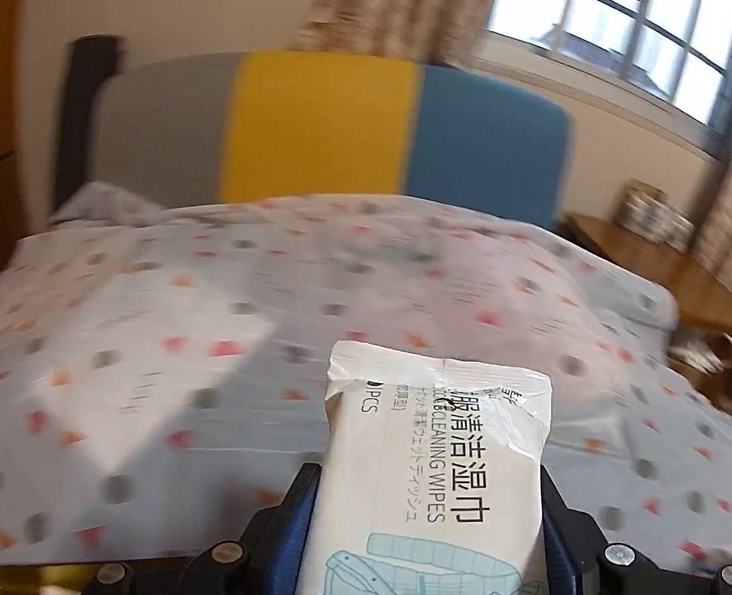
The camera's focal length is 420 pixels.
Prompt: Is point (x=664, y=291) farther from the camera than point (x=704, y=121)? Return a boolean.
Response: false

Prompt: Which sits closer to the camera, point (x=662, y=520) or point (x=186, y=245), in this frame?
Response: point (x=662, y=520)

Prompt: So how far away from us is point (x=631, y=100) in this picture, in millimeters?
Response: 1040

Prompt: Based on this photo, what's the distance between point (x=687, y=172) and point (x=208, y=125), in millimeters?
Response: 1473

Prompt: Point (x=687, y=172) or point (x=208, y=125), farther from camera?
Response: point (x=687, y=172)

